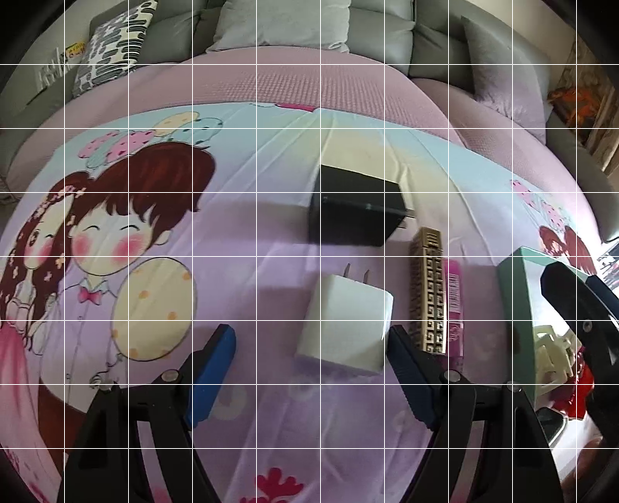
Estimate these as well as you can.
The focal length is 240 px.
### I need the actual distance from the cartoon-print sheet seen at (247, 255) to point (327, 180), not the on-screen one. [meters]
0.063

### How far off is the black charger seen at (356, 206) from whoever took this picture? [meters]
0.119

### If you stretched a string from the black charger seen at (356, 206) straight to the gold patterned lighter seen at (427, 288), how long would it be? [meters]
0.062

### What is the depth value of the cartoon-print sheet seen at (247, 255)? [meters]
0.139

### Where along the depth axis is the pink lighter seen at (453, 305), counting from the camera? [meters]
0.129

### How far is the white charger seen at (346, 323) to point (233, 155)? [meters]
0.162

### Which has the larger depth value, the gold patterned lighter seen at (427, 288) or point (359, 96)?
point (359, 96)

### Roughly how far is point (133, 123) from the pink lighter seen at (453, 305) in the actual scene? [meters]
0.412

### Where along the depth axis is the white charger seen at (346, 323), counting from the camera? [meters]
0.106

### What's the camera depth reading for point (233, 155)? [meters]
0.178

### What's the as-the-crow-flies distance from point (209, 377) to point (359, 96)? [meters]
0.394

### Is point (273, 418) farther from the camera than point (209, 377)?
yes

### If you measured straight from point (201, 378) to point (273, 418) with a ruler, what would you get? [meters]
0.053

